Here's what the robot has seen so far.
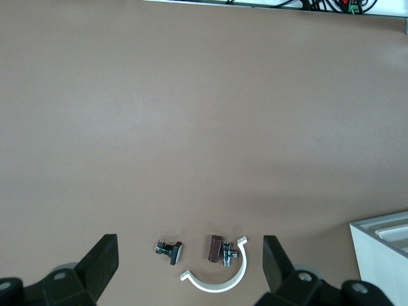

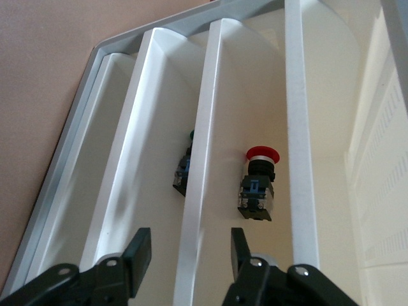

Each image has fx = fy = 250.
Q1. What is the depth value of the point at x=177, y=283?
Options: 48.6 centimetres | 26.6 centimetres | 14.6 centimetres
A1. 14.6 centimetres

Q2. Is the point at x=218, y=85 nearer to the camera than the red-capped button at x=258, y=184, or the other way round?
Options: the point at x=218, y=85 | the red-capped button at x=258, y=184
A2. the point at x=218, y=85

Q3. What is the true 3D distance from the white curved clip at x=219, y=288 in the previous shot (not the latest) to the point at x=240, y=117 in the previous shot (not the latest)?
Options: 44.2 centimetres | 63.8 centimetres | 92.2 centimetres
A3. 44.2 centimetres

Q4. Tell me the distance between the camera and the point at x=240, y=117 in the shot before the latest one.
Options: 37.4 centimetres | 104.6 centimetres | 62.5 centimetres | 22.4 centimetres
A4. 62.5 centimetres

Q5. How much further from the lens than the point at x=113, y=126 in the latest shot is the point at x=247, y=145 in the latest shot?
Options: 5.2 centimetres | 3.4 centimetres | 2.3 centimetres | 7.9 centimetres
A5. 5.2 centimetres

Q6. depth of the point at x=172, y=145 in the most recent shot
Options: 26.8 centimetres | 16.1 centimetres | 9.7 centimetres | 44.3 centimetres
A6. 26.8 centimetres

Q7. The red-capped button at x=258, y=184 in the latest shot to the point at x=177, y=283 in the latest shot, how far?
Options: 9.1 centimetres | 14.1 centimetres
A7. 14.1 centimetres

